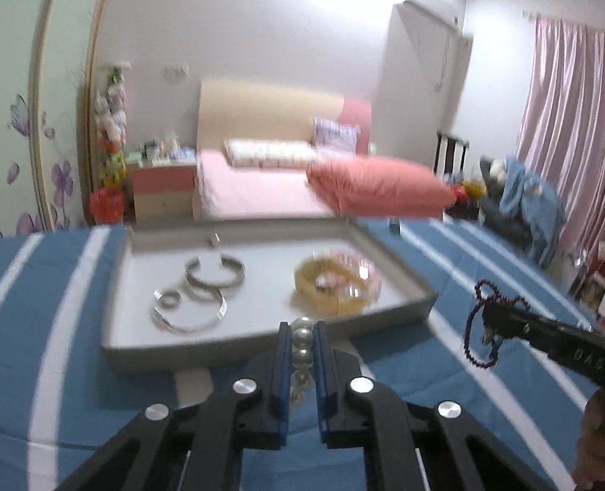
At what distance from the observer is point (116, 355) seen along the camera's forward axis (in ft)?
0.519

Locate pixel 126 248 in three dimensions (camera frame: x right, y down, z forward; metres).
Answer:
(-0.202, 0.001, 0.284)

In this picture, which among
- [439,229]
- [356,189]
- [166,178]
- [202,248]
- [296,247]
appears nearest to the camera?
[202,248]

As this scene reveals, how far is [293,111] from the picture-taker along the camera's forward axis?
2.071 metres

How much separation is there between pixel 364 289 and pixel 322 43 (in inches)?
93.03

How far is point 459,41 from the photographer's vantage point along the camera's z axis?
2.263m

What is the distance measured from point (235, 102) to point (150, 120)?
0.644 meters

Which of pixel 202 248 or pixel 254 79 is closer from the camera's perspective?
pixel 202 248

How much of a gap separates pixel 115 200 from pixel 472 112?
3.309 m

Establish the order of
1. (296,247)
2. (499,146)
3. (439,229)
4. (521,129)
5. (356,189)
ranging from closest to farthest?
1. (296,247)
2. (439,229)
3. (356,189)
4. (521,129)
5. (499,146)

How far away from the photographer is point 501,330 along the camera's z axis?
0.156 metres

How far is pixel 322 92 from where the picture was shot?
213.7cm

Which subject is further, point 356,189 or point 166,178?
point 166,178

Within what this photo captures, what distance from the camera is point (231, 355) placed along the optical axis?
0.200 metres

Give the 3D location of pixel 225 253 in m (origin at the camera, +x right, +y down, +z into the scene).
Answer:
(-0.096, 0.009, 0.347)

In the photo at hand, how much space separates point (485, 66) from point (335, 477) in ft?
11.153

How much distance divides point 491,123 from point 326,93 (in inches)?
65.73

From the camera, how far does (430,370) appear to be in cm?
22.9

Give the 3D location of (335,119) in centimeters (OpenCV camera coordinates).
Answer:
(27.4, -105.8, 222.4)

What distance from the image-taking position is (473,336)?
275 mm

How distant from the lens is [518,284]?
0.412 meters

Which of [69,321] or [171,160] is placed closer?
[69,321]

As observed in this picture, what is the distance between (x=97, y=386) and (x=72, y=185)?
1.881 m
